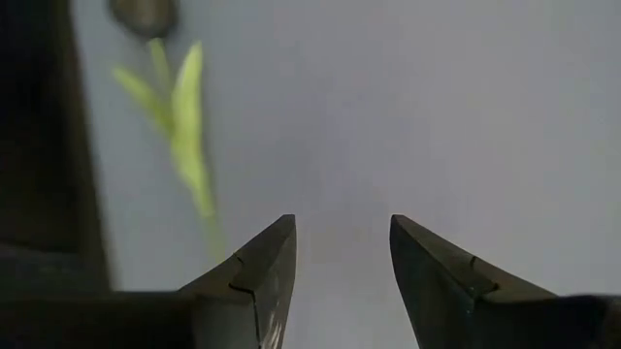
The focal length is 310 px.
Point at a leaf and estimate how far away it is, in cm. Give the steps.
Pixel: (147, 100)
Endpoints: (120, 67), (173, 129)
Span in pixels = sqrt((173 - 120)^2 + (129 - 67)^2) = 82 px
Real span ≈ 5.4 cm
Depth = focal length * real span / span in pixels = 310 * 5.4 / 82 = 20.4 cm
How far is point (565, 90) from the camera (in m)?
0.17
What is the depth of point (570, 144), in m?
0.17
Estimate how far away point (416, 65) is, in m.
0.17
